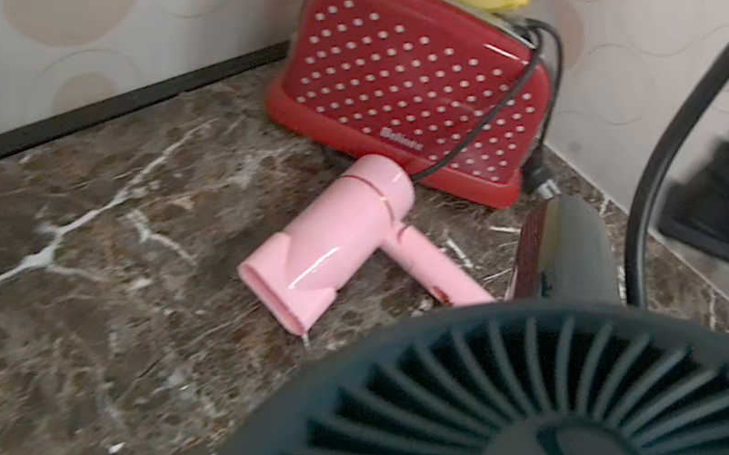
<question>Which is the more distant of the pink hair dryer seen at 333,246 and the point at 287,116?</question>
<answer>the point at 287,116</answer>
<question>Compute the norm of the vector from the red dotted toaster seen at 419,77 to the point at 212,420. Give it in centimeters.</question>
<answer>31cm</answer>
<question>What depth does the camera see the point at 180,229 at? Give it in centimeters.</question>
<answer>58cm</answer>
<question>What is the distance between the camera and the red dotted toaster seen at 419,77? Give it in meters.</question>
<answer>0.58m</answer>
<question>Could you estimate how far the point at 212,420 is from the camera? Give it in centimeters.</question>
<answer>50cm</answer>
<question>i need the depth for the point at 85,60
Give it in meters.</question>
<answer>0.64m</answer>
